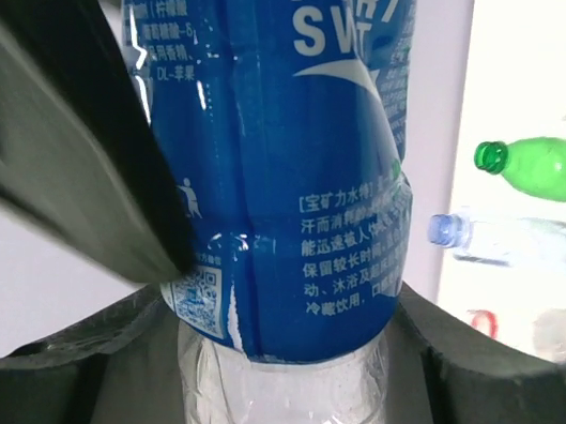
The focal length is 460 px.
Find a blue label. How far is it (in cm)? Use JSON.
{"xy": [268, 31], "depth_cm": 6.6}
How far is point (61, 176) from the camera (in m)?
0.067
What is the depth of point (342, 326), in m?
0.081
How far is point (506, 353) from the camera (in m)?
0.074
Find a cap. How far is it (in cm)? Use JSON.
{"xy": [491, 154], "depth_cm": 42.5}
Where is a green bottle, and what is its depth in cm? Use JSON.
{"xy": [561, 170], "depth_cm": 42.1}
